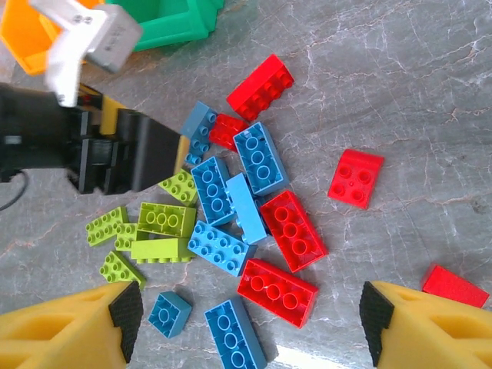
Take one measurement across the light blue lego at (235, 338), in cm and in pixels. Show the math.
Actual span ≈ 3.6 cm
Edges: (217, 346), (253, 331)
Span in pixels = √((253 - 217)² + (346 - 331)²) = 39 px
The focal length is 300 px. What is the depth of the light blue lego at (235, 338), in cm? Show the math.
Depth = focal length × actual span / span in pixels = 300 × 3.6 / 39 = 27.7 cm
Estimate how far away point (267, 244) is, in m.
0.29
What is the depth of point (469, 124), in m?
0.23
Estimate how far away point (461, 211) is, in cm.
22.3
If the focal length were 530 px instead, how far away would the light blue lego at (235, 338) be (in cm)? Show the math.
Depth = focal length × actual span / span in pixels = 530 × 3.6 / 39 = 48.9 cm
